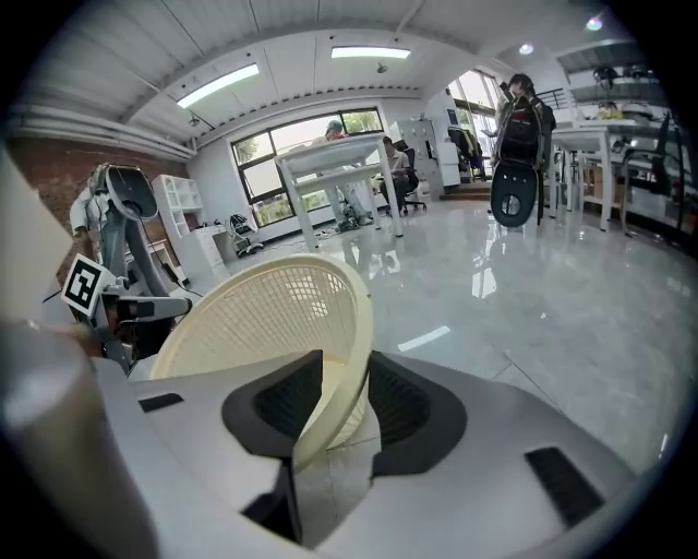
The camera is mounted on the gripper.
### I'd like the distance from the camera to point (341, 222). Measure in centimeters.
222.1 cm.

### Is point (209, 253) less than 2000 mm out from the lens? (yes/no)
No.

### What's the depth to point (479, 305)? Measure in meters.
0.412 m.

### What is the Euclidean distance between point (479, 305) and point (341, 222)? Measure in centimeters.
203.6 cm.

